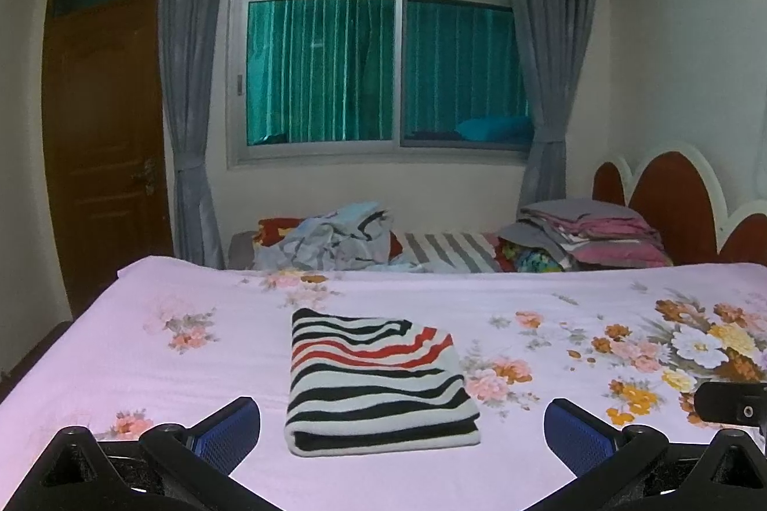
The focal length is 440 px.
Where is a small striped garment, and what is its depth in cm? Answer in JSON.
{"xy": [378, 384], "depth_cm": 52.1}
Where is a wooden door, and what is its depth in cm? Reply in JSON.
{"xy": [109, 146], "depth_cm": 184.8}
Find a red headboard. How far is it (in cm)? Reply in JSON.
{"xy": [671, 204], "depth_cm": 165.3}
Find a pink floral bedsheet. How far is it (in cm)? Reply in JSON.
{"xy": [520, 477], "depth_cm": 39.3}
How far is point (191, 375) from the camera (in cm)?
50.9
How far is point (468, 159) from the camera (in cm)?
224.8
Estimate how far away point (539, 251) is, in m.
1.653
